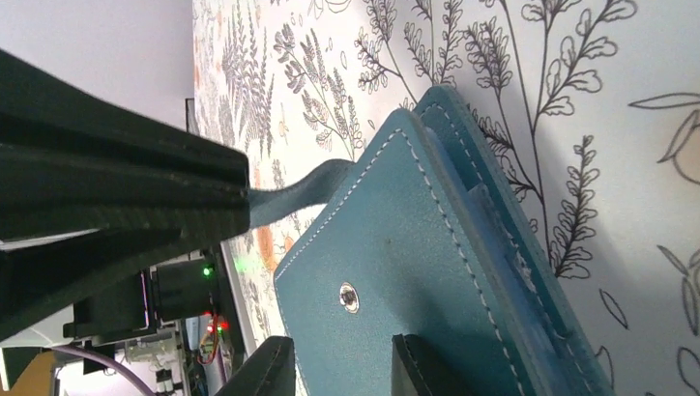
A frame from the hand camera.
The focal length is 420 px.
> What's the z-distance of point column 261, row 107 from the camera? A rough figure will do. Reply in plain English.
Its depth is about 25 cm.
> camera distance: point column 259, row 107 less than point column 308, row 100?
No.
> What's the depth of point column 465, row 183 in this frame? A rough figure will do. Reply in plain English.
9 cm, roughly.
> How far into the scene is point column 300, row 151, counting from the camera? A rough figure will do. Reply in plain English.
It's about 20 cm away.
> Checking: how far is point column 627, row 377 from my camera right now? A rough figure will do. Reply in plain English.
7 cm, roughly.
